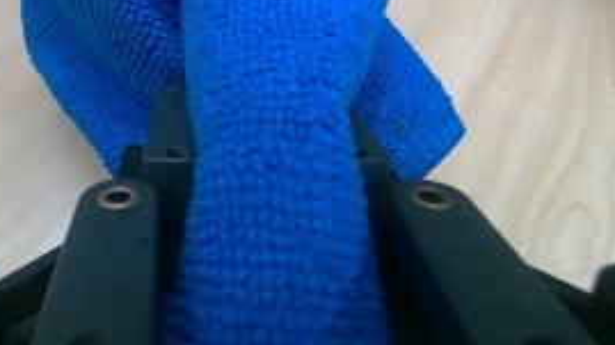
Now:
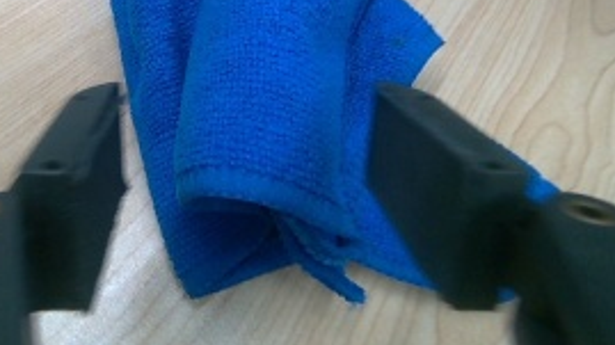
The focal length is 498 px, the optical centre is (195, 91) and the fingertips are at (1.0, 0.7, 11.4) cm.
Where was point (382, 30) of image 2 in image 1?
[379, 107]
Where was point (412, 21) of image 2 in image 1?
[424, 97]
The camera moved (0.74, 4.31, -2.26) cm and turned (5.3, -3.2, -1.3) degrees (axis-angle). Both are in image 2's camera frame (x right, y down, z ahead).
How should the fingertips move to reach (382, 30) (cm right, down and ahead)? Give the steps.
Same point in image 1: (379, 107)
Lens distortion: small
With the camera's turn undone = (379, 107) rotated by (-5.3, 3.2, 1.3) degrees = (412, 159)
Disparity in y = 159 - 30 = 129 px
Pixels from centre = 159 - 91 = 68 px
Depth = (focal length * move down - pixels from centre * move ahead) / disparity = (498 * 4.31 - 68 * (-2.26)) / 129 = (2146.38 - (-153.68)) / 129 = 2300.06 / 129 = 17.8 cm
Right of the camera = (x - centre x) * depth / focal length = (382 - 195) * 17.8 / 498 = 6.7 cm
Down from the camera = (y - centre y) * depth / focal length = (30 - 91) * 17.8 / 498 = -2.2 cm
From the fingertips = (right, down, depth) - fingertips = (6.7, -2.2, 17.8) - (1.0, 0.7, 11.4) = (5.7, -2.9, 6.4) cm
Is that point where the fingertips would close? no
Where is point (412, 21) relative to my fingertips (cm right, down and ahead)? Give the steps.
Same point in image 1: (424, 97)
Lens distortion: small
With the camera's turn undone = (424, 97) rotated by (-5.3, 3.2, 1.3) degrees = (459, 150)
Disparity in y = 150 - 21 = 129 px
Pixels from centre = 150 - 91 = 59 px
Depth = (focal length * move down - pixels from centre * move ahead) / disparity = (498 * 4.31 - 59 * (-2.26)) / 129 = (2146.38 - (-133.34)) / 129 = 2279.72 / 129 = 17.7 cm
Right of the camera = (x - centre x) * depth / focal length = (412 - 195) * 17.7 / 498 = 7.7 cm
Down from the camera = (y - centre y) * depth / focal length = (21 - 91) * 17.7 / 498 = -2.5 cm
From the fingertips = (right, down, depth) - fingertips = (7.7, -2.5, 17.7) - (1.0, 0.7, 11.4) = (6.7, -3.2, 6.3) cm
Is that point where the fingertips would close? no
